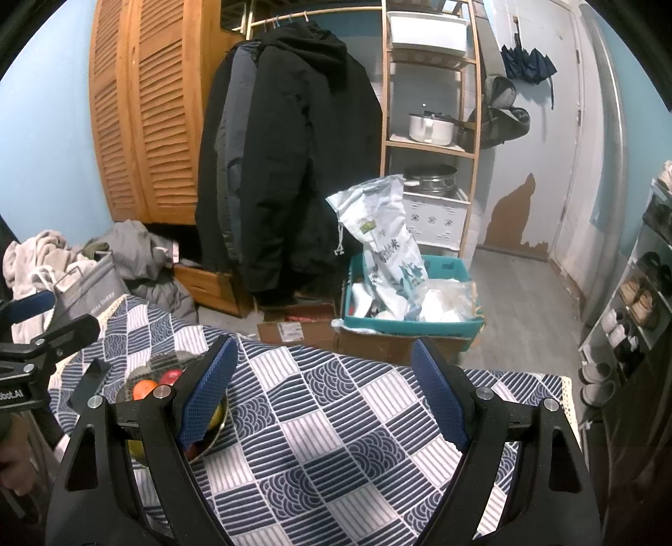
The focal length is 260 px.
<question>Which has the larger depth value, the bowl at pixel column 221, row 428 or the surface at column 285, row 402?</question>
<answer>The surface at column 285, row 402</answer>
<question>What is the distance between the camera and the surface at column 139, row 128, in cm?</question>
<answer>~66.3 cm</answer>
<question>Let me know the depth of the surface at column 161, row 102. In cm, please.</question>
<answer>~59.5 cm</answer>
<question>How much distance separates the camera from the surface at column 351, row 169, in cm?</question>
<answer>~65.6 cm</answer>
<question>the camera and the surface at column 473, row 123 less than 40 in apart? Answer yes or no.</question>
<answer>Yes</answer>
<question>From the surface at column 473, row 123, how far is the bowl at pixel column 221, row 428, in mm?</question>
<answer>~982 mm</answer>
